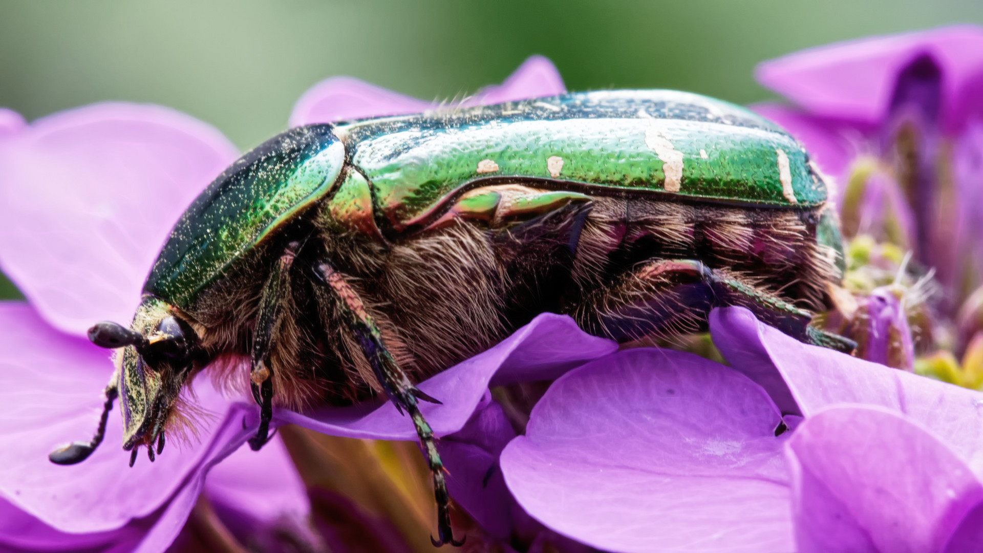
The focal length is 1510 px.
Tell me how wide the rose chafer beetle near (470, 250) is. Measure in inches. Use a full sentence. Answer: To fit around the rose chafer beetle near (470, 250), the fingers should spread 0.4 in.
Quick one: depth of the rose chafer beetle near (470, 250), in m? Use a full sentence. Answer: Relative to the camera, the rose chafer beetle near (470, 250) sits at a depth of 0.037 m.
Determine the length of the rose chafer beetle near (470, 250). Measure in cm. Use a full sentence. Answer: In the real world, the longest dimension of the rose chafer beetle near (470, 250) is about 1.8 cm.
